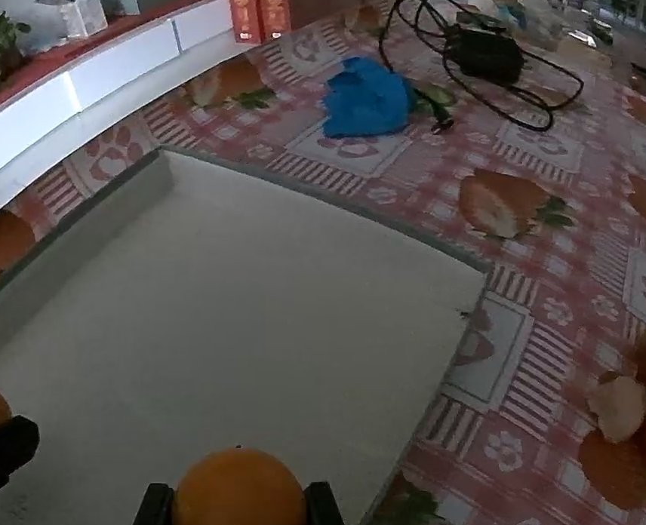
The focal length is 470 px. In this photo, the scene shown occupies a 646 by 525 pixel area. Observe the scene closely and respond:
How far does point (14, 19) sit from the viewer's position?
4.166 feet

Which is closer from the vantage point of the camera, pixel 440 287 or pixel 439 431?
pixel 439 431

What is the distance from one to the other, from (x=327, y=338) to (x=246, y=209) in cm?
10.5

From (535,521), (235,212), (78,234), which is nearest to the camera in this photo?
(535,521)

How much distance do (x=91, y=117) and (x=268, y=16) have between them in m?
0.97

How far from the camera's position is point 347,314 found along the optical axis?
0.23m

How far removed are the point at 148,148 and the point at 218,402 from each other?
211 mm

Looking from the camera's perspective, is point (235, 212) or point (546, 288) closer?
point (546, 288)

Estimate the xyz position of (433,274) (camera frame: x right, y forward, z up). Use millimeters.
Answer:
(57, 238, -4)

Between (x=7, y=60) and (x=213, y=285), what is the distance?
1594 millimetres

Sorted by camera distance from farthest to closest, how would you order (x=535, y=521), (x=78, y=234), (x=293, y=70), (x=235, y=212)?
(x=293, y=70) → (x=235, y=212) → (x=78, y=234) → (x=535, y=521)

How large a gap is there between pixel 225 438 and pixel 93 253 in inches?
5.59

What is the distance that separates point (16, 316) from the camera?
0.689ft

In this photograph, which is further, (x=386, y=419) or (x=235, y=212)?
(x=235, y=212)

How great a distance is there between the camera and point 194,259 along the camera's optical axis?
0.25m

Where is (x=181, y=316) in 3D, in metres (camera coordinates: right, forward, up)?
(-0.070, 0.222, -0.026)

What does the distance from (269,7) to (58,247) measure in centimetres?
207.0

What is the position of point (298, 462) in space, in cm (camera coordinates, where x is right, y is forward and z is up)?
(-0.8, 17.1, -7.8)

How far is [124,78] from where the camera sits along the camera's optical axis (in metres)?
1.61

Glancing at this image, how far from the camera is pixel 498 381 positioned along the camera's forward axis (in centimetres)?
20.4

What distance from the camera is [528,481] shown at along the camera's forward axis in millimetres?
170

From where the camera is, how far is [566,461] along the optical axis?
17.6 cm

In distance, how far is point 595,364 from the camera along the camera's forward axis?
0.21m
